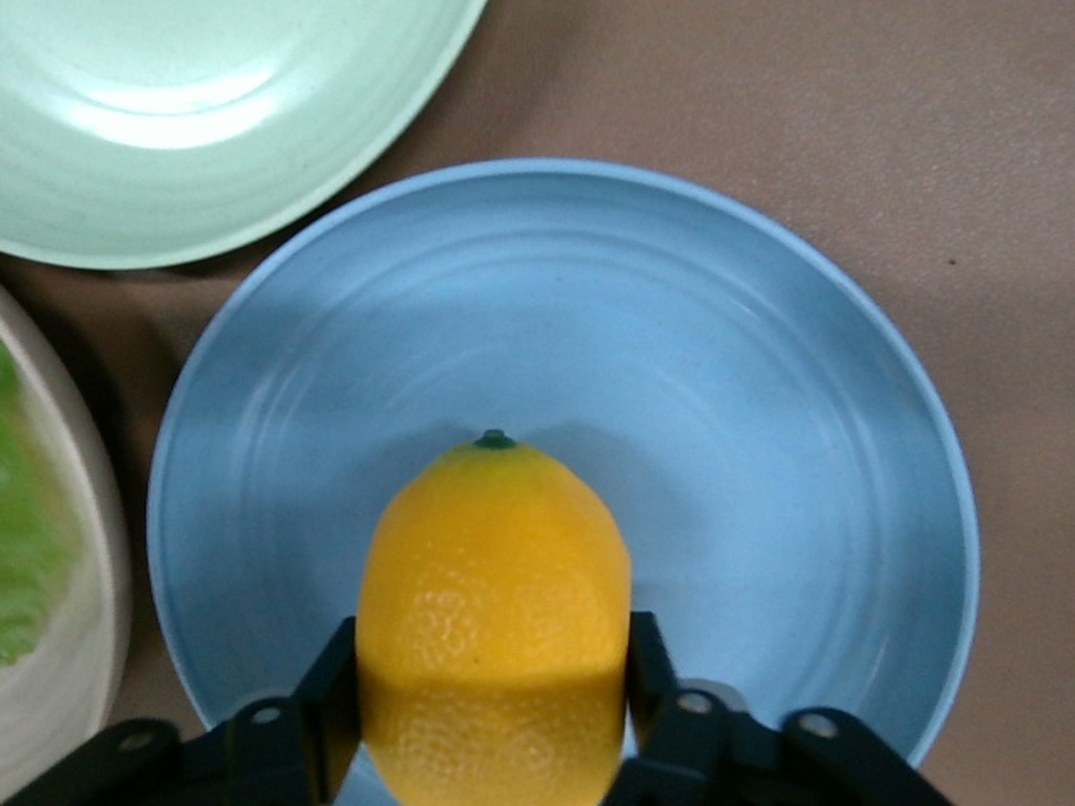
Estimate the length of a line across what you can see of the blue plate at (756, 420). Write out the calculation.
True size ≈ 18.2 cm
Opposite edges: (161, 430), (968, 475)
Size in the image = √((968 - 161)² + (475 - 430)²) = 808 px
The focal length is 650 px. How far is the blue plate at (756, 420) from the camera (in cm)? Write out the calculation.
Depth = focal length · true size / size in the image = 650 · 18.2 / 808 = 14.6 cm
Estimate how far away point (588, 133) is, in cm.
15.6
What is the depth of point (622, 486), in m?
0.164
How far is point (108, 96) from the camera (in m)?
0.155
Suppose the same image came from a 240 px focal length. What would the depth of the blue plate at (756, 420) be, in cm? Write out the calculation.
Depth = focal length · true size / size in the image = 240 · 18.2 / 808 = 5.4 cm
